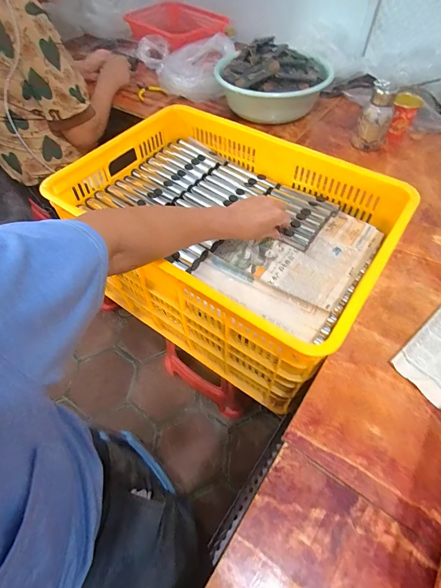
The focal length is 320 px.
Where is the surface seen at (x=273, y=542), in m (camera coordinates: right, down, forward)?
(0.059, 0.273, 0.348)

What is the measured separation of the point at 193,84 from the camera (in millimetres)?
849

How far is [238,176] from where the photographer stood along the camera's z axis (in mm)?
739

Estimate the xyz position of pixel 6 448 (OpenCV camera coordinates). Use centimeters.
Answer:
(-14.8, 10.7, 21.9)

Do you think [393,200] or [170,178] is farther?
[170,178]

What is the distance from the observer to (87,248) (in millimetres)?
312

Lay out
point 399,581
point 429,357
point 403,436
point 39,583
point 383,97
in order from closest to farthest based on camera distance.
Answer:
point 39,583, point 399,581, point 403,436, point 429,357, point 383,97

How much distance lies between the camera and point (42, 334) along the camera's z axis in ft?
0.816

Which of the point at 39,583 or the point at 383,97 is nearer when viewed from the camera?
the point at 39,583

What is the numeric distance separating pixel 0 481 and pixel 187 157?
2.409ft

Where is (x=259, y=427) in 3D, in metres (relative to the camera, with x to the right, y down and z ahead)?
(0.123, 0.425, 1.008)

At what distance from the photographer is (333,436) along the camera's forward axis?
40.8 cm

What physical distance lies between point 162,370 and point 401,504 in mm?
888

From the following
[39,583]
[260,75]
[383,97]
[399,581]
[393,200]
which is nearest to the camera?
[39,583]

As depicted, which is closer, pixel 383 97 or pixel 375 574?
pixel 375 574

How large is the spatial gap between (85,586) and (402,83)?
4.118 ft

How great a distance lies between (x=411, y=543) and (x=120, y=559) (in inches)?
13.48

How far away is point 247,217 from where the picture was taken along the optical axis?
0.530 meters

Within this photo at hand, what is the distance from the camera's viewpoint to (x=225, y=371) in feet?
2.229

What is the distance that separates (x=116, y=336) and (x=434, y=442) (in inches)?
44.41

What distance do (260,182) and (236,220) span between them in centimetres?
25.3

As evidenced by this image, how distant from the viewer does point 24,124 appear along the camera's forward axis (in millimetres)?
756

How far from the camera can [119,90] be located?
926mm
